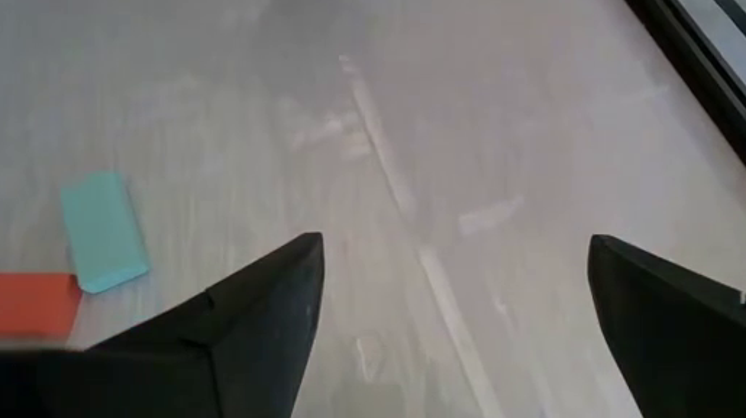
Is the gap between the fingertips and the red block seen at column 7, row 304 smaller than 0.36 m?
Yes
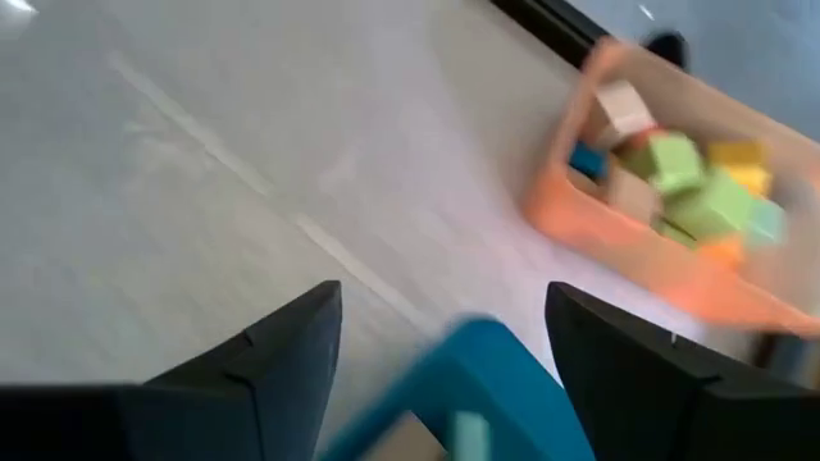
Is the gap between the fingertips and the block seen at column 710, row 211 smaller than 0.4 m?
Yes
